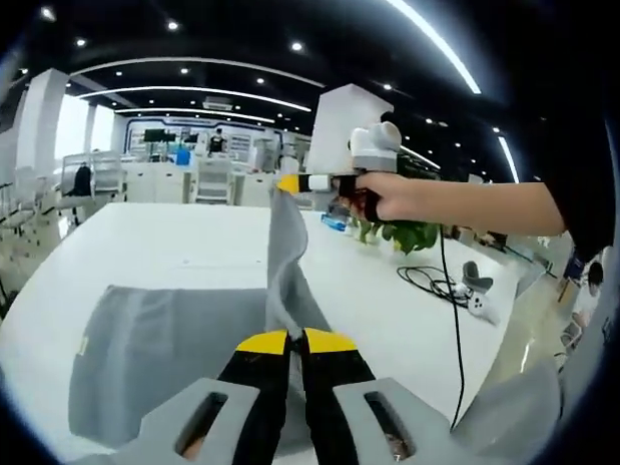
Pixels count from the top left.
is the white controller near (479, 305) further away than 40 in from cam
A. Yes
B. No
B.

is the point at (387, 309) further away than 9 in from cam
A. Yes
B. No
A.

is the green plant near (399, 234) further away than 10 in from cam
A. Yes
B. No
A.

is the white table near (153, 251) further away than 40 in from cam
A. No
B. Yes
A.

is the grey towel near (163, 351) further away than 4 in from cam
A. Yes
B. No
A.

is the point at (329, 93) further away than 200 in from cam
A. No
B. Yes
A.

